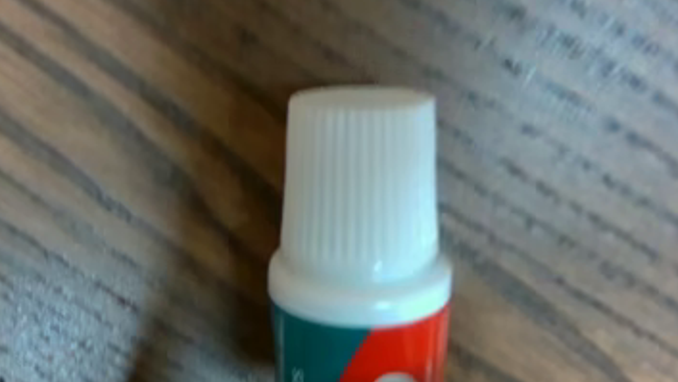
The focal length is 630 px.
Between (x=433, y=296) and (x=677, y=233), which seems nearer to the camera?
(x=433, y=296)

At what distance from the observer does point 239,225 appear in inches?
3.37

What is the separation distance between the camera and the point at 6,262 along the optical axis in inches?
3.35

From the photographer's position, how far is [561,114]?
0.084m

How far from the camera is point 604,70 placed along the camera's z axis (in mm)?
83

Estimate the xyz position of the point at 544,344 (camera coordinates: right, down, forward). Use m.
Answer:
(0.030, 0.023, 0.092)

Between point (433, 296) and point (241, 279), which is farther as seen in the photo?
point (241, 279)

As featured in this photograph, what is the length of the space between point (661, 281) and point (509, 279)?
0.021m

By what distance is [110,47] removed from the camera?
79 mm

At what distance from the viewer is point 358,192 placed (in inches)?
2.47

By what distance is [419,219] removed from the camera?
65mm

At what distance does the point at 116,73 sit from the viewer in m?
0.080

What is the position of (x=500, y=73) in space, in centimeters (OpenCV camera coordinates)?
(2.0, -1.5, 8.3)

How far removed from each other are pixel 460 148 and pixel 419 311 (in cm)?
2.8

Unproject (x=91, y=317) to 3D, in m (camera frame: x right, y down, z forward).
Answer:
(-0.036, 0.019, 0.088)

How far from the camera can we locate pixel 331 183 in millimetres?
63

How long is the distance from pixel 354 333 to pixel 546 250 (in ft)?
0.121

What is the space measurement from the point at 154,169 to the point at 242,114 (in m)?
0.014

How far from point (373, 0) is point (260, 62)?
0.62 inches
